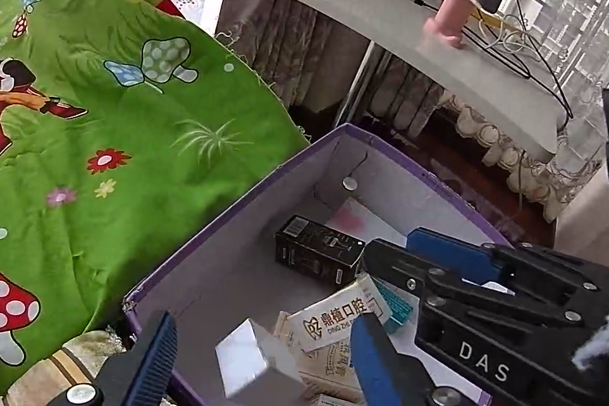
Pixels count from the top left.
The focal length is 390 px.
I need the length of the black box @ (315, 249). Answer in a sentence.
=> Along its longest axis, the black box @ (315, 249) measures 8.4 cm.
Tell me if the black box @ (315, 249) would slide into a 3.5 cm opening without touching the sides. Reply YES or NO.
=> NO
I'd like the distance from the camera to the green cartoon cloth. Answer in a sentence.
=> Looking through the camera, the green cartoon cloth is about 30.5 cm away.
